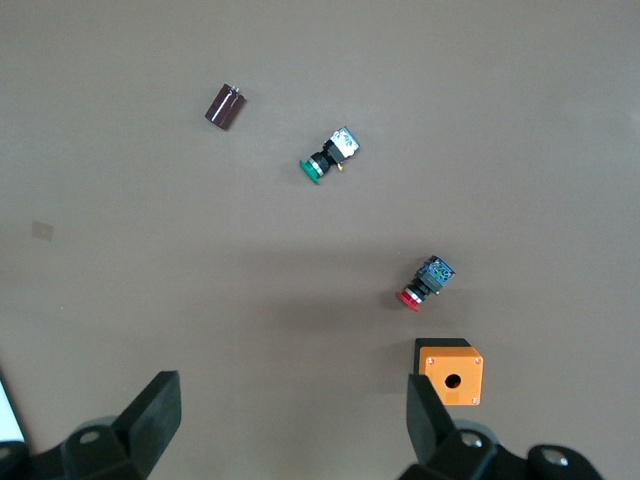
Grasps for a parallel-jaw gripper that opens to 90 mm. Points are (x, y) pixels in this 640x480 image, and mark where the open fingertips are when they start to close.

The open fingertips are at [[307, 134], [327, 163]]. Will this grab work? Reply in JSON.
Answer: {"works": false, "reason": "finger_hits_object"}

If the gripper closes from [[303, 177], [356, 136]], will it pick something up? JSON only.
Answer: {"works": true}

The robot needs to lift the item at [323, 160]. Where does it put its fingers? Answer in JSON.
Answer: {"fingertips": [[317, 140], [344, 175]]}

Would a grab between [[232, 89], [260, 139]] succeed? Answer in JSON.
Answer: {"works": false, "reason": "finger_hits_object"}

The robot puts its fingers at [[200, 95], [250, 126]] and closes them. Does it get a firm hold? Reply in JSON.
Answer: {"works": true}

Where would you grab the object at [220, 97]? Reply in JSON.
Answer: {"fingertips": [[210, 97], [242, 119]]}

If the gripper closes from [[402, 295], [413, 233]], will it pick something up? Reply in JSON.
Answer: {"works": false, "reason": "finger_hits_object"}

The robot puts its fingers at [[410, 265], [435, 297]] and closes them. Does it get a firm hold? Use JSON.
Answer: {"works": true}

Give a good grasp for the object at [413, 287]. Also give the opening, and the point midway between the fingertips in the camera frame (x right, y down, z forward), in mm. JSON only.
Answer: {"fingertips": [[411, 262], [436, 298]], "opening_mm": 65, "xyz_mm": [144, 55, 552]}

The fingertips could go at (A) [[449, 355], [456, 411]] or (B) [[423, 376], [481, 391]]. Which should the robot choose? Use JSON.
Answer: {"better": "B", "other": "finger_hits_object"}

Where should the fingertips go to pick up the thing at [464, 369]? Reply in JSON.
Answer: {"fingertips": [[428, 381], [483, 349]]}

